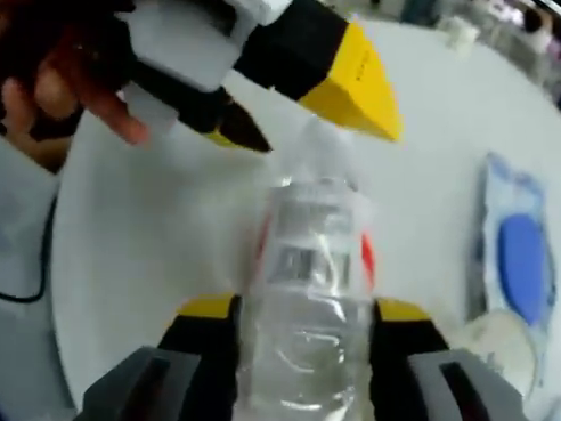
Give me the depth of the spot at (396, 46). Roughly is fine.
32 cm.
Where along the depth axis is the spot at (347, 87), counting from the camera? Roughly is fine.
6 cm.
What is the depth value of the spot at (258, 349)? Roughly is fine.
7 cm.
By how much does the camera's distance to the spot at (429, 82) exceed its distance to the spot at (116, 107)? Roughly is fine.
18 cm.
